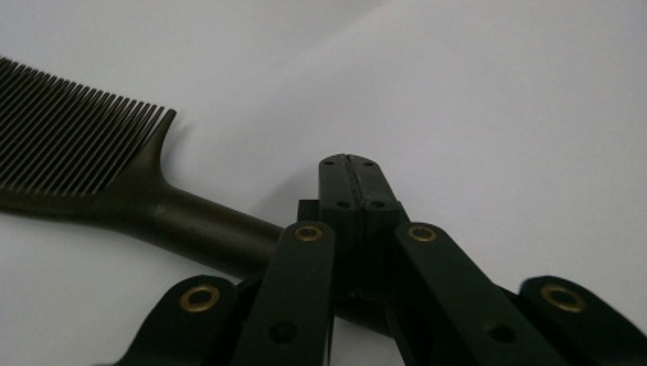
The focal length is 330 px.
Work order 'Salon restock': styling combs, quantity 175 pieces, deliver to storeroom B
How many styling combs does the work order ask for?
175 pieces

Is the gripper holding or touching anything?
The gripper's jaws don't appear to be holding anything, though they are above or near the handle of a comb.

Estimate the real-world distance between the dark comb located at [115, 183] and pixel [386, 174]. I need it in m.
0.087

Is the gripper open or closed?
Closed

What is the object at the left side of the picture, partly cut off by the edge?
A dark comb

